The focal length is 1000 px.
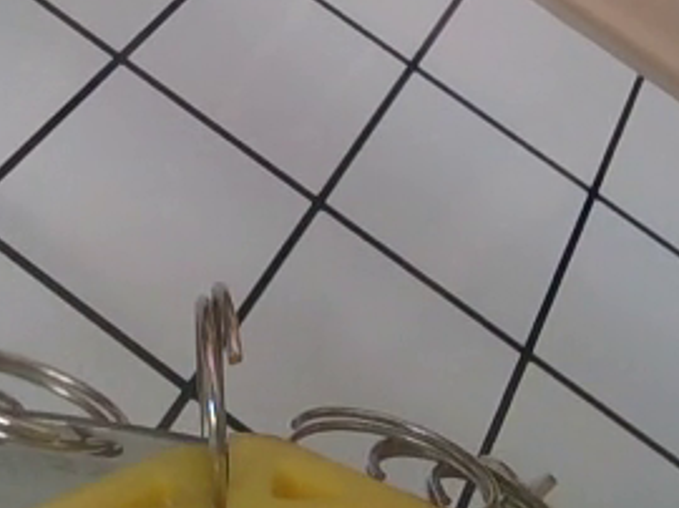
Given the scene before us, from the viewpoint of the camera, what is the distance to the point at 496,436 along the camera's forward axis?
38.4cm

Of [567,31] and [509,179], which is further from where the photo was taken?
[567,31]

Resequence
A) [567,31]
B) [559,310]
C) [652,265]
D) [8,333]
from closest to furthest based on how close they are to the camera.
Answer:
[8,333] < [559,310] < [652,265] < [567,31]

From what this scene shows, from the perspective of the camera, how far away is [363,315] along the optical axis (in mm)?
384

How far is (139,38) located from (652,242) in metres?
0.246

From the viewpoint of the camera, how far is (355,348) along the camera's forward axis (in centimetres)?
37.5

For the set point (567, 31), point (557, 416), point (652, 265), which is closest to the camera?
point (557, 416)

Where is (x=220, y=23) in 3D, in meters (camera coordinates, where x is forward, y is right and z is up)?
(0.424, -0.052, 0.100)

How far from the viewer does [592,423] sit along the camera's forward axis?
0.405m

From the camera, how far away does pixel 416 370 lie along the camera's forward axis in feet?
1.254

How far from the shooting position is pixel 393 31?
469 mm

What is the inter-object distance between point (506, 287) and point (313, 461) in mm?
340

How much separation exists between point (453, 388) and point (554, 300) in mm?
70

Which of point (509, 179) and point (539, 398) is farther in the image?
point (509, 179)

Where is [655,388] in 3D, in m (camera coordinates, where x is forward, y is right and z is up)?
(0.428, 0.124, -0.052)

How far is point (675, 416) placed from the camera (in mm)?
425

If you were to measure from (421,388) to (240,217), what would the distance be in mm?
91

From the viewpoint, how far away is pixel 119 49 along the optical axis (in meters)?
0.395

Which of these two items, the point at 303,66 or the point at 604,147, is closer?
the point at 303,66

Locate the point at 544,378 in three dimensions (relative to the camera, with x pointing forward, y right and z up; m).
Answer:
(0.406, 0.077, -0.047)

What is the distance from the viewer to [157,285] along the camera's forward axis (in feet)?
1.153

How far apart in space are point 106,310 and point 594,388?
7.71 inches
